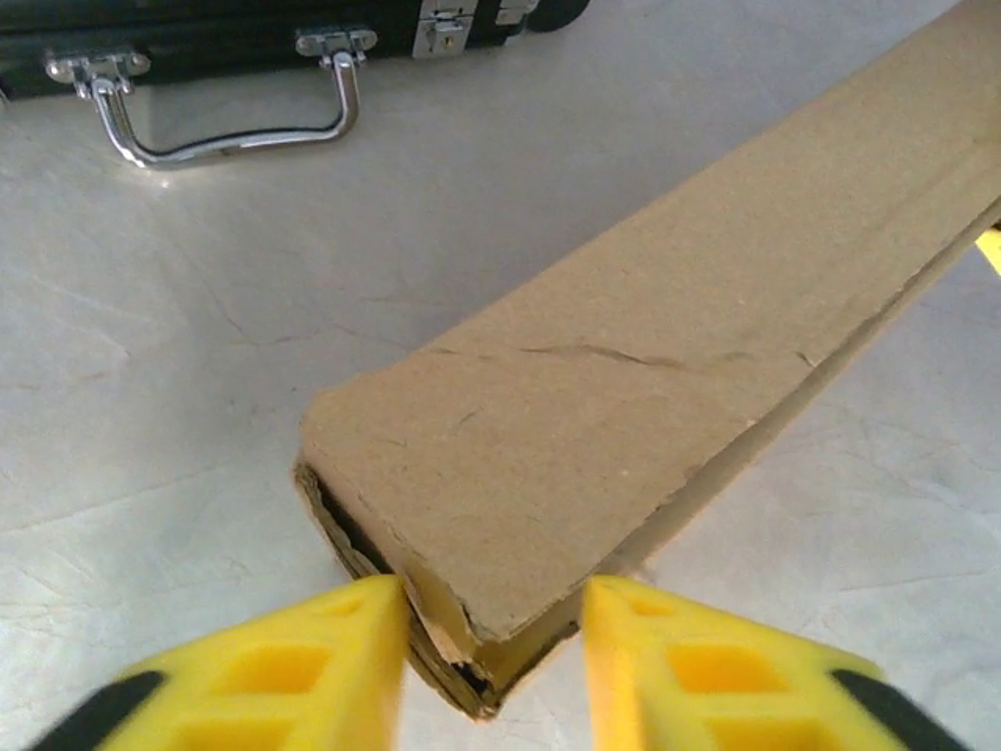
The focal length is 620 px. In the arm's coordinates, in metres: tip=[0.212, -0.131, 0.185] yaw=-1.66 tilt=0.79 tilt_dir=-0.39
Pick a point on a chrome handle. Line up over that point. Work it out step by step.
Chrome handle: at (102, 79)
Going straight down, the gripper lands at: (372, 581)
Error right in the picture ≈ -0.117 m
Error up in the picture ≈ 0.186 m
Picture right, in the arm's axes = (cos(yaw), sin(yaw)) = (cos(-1.66), sin(-1.66)) = (-0.089, -0.996)
Picture up, in the arm's axes = (-sin(yaw), cos(yaw)) = (0.996, -0.089)
Move = error right × picture right + error up × picture up = -0.117 × (-0.089, -0.996) + 0.186 × (0.996, -0.089) = (0.196, 0.100) m
Target = tip + move = (0.212, -0.131) + (0.196, 0.100) = (0.408, -0.031) m
Distance to move = √(0.196² + 0.100²) = 0.220 m
Lined up already (within 0.02 m)? 0.220 ≥ 0.02, so no
